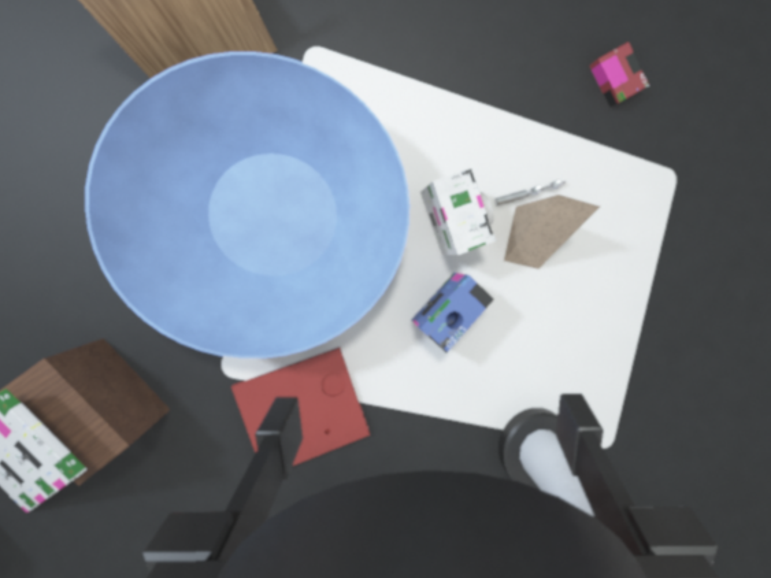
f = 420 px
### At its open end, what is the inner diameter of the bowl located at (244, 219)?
25.4 cm

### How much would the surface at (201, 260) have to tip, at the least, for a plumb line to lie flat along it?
46 degrees

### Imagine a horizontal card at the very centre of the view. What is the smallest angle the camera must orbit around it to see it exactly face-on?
7 degrees

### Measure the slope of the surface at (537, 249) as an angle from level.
57 degrees

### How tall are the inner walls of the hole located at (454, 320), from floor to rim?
2.9 cm

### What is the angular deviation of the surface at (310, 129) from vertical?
44 degrees

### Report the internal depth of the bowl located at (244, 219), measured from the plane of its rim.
7.8 cm

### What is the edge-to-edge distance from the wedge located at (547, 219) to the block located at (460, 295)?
5.0 cm

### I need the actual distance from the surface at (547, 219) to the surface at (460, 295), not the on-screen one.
11.5 cm

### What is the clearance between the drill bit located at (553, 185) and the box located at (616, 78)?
11.1 cm

